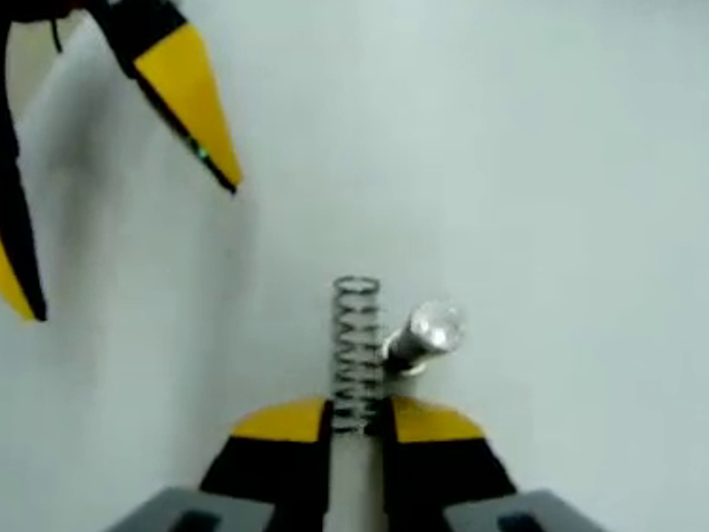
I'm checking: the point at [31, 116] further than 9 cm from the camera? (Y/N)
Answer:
Y
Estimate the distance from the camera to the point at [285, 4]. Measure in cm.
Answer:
It's about 19 cm away.
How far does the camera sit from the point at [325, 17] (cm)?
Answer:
The point at [325, 17] sits about 19 cm away.
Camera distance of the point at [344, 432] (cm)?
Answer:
Maybe 13 cm.
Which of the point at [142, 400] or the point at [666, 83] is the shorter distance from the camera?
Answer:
Going with the point at [142, 400].
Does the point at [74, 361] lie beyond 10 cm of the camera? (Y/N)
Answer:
Y
